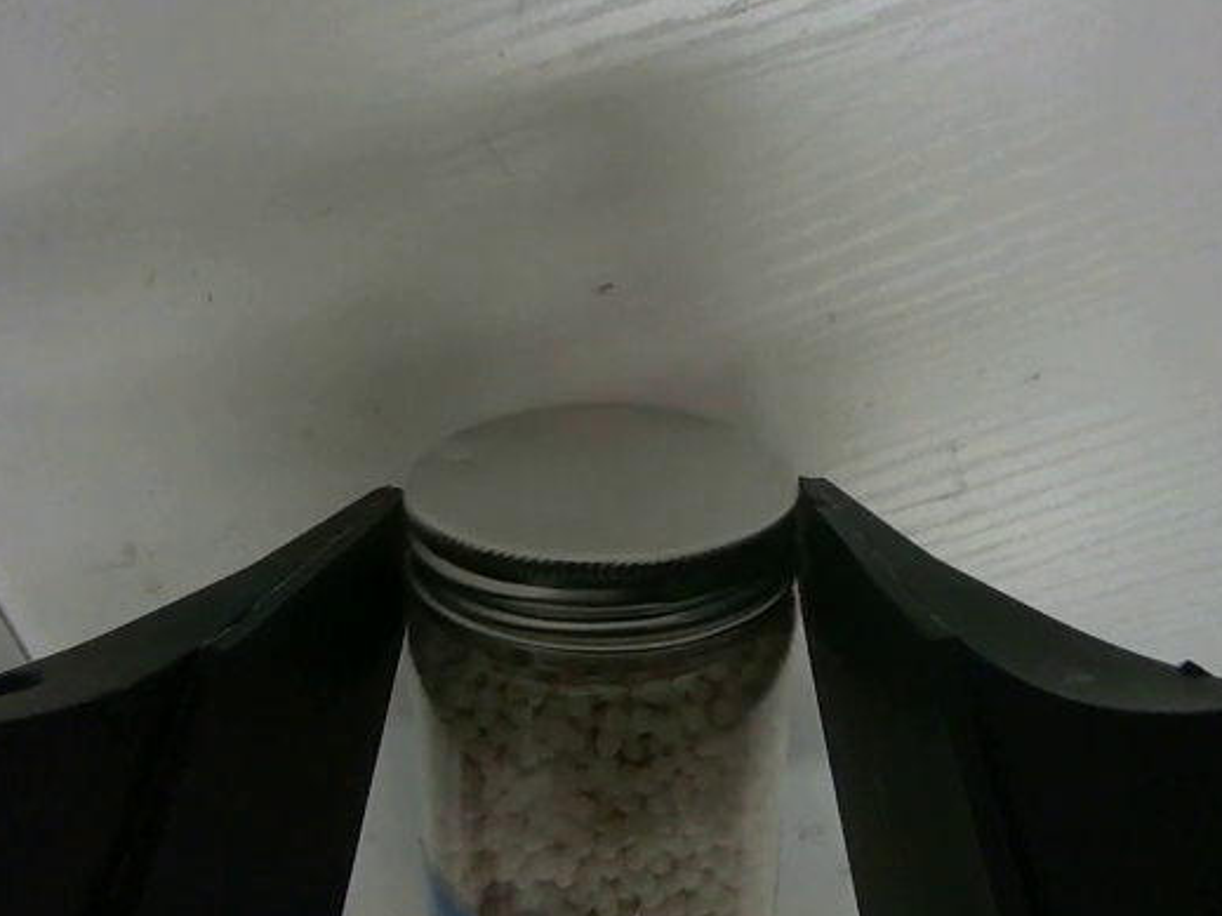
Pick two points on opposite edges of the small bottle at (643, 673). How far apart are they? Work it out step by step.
Real size ~ 5.1 cm
Edge pixels: (415, 673), (782, 673)
Apparent size = 782 - 415 = 367 px
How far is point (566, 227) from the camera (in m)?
0.16
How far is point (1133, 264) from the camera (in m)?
0.16
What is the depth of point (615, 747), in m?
0.12
